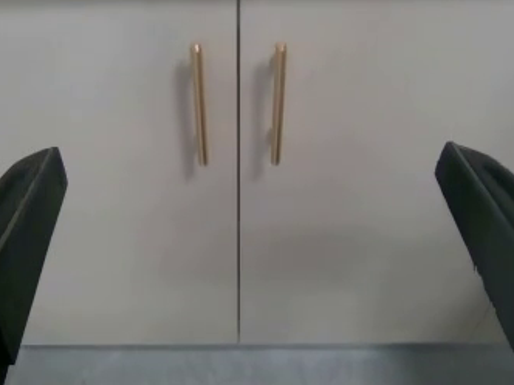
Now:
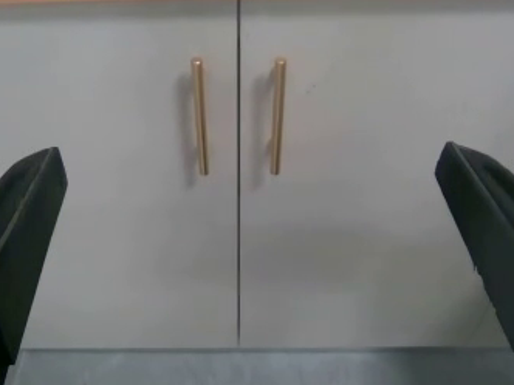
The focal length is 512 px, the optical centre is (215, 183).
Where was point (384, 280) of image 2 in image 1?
[386, 275]
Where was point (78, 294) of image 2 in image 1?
[76, 290]
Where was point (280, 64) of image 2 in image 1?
[281, 50]
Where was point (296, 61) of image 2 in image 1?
[297, 47]
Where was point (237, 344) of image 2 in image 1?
[237, 340]
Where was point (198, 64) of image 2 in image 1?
[197, 50]
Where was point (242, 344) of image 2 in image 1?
[242, 340]
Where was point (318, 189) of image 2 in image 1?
[319, 181]
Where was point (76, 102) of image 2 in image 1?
[74, 91]
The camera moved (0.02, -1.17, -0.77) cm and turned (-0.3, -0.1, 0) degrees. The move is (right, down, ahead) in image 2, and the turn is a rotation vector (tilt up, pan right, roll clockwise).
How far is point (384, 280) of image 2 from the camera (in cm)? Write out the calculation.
In image 1: (386, 275)
Lens distortion: small
Without the rotation = (386, 275) rotated by (0.3, 0.1, 0) degrees = (387, 272)
Disparity in y = 272 - 280 = -8 px, too small to triangulate
Depth by eye ≈ 70.4 cm
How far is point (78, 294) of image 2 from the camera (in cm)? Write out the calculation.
In image 1: (76, 290)
Lens distortion: small
Without the rotation = (76, 290) rotated by (0.3, 0.1, 0) degrees = (77, 287)
Disparity in y = 287 - 294 = -7 px, too small to triangulate
Depth by eye ≈ 73.3 cm
